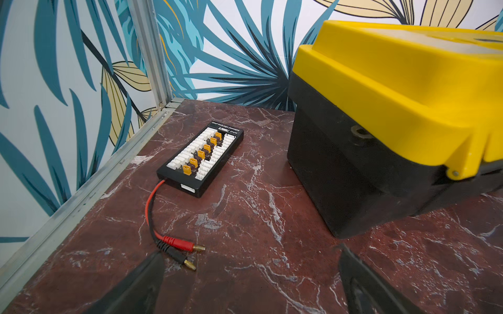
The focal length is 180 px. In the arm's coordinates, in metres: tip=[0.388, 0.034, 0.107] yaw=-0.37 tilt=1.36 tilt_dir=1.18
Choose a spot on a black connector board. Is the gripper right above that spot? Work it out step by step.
Black connector board: pixel (191, 169)
Going straight down, the gripper lands at: (240, 307)
Offset right in the image ~ -0.075 m
Offset up in the image ~ 0.139 m
Image right, in the arm's axes = (cos(yaw), sin(yaw)) = (cos(-0.37), sin(-0.37)) = (0.932, -0.362)
Image up, in the arm's axes = (-sin(yaw), cos(yaw)) = (0.362, 0.932)
Move = offset right * image right + offset up * image up = -0.075 * (0.932, -0.362) + 0.139 * (0.362, 0.932) = (-0.020, 0.157) m
Target = tip + move = (0.388, 0.034) + (-0.020, 0.157) = (0.368, 0.191) m
Length of the move = sqrt((-0.020)**2 + 0.157**2) = 0.158 m
Lined up (within 0.02 m)? 0.158 >= 0.02, so no
